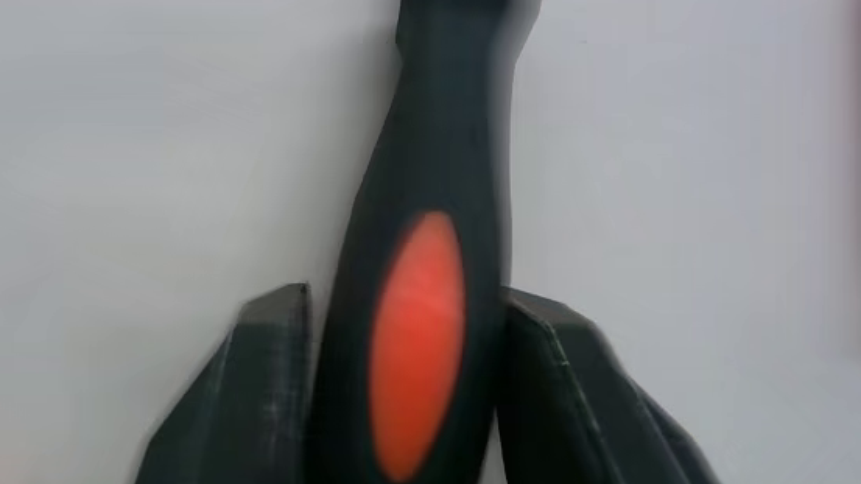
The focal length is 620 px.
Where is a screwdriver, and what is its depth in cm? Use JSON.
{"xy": [402, 406], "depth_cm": 7.7}
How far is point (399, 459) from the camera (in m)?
0.08
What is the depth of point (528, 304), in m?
0.08
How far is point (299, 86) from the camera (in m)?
0.11
